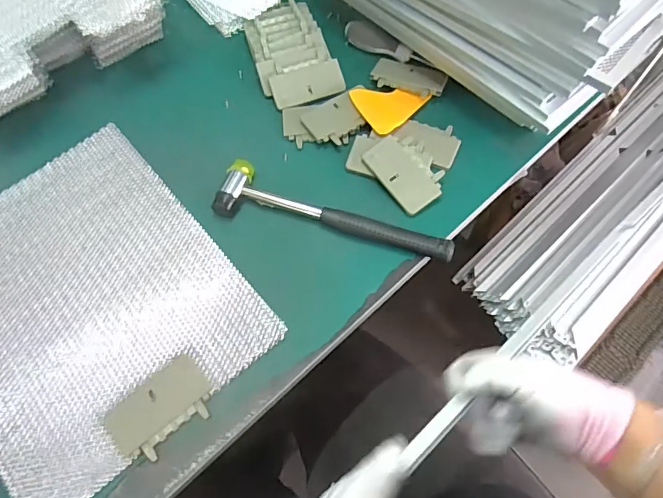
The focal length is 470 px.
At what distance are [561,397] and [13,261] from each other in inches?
20.31

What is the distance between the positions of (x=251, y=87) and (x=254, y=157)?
10.5 centimetres

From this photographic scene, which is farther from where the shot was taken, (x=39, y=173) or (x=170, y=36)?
(x=170, y=36)

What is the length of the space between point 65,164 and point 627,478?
601mm

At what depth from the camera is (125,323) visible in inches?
17.08

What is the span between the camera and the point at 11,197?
1.639ft

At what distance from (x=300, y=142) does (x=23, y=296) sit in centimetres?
31.7

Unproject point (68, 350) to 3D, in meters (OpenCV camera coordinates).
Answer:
(-0.240, 0.093, 0.425)

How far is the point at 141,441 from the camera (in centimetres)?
39.0

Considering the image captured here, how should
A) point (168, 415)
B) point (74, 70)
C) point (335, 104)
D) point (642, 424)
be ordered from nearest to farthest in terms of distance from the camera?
point (642, 424) → point (168, 415) → point (335, 104) → point (74, 70)

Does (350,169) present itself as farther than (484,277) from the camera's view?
No

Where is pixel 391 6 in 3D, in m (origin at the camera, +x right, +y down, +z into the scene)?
(0.067, -0.268, 0.516)

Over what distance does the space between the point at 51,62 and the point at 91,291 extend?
0.30 meters

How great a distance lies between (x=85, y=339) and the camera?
430 mm

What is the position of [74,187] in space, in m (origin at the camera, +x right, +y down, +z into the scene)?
(-0.277, -0.066, 0.502)

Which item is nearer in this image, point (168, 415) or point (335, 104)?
point (168, 415)

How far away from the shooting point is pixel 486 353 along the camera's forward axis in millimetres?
395

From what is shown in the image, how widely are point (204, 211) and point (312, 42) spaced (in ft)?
0.79

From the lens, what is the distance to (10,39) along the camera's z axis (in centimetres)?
46.7

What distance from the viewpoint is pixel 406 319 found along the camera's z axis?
3.934 ft

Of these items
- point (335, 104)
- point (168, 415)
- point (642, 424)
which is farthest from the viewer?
point (335, 104)

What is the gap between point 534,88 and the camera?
0.44 meters

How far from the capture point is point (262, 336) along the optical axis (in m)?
0.42
